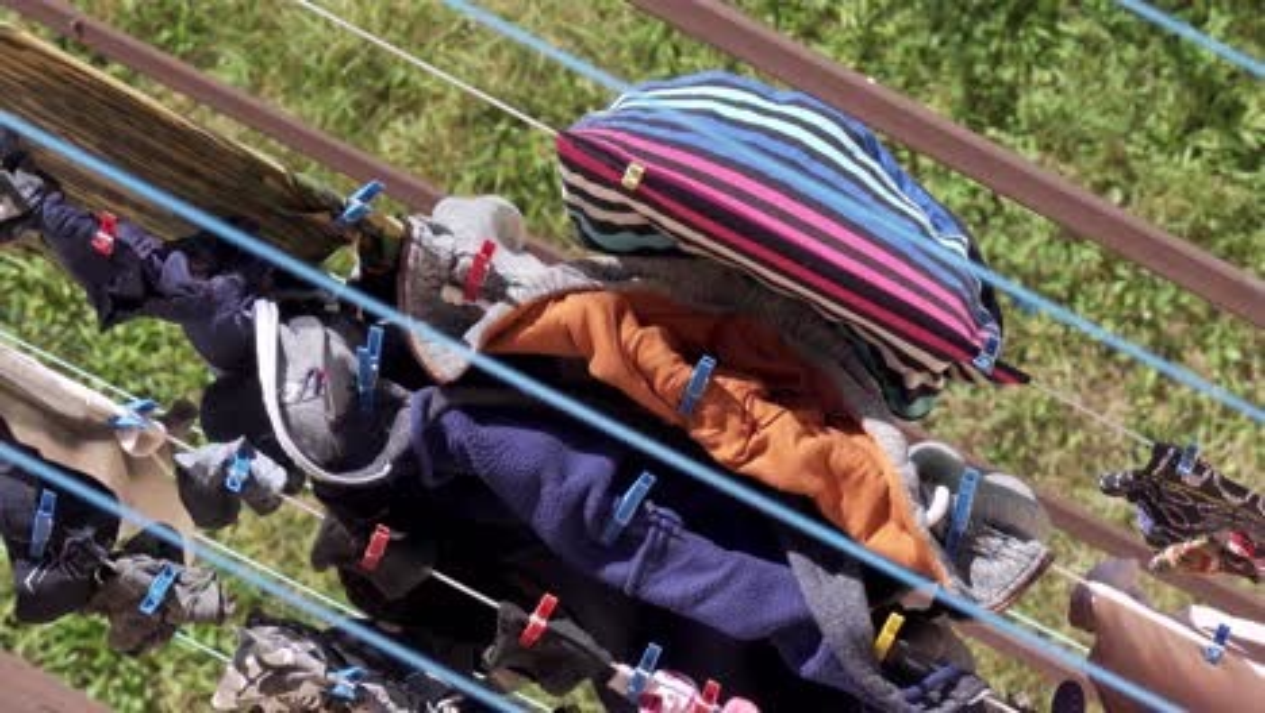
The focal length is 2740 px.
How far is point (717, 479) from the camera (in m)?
2.335
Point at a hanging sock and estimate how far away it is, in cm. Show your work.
Position in the image: (155, 600)
Edges: (87, 606), (225, 595)
Span in pixels = √((225 − 87)² + (606 − 595)²) = 138 px
Actual span ≈ 12.1 cm
Distance from the camera = focal length × actual span ÷ span in pixels = 2740 × 12.1 ÷ 138 = 240.2 cm
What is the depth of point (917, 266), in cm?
232.7
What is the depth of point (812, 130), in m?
2.358
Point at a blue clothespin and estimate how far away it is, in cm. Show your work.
Position in the image: (368, 368)
Edges: (363, 409), (374, 325)
Span in pixels = √((374 − 363)² + (409 − 325)²) = 85 px
Actual span ≈ 7.3 cm
Distance from the camera = focal length × actual span ÷ span in pixels = 2740 × 7.3 ÷ 85 = 235.3 cm
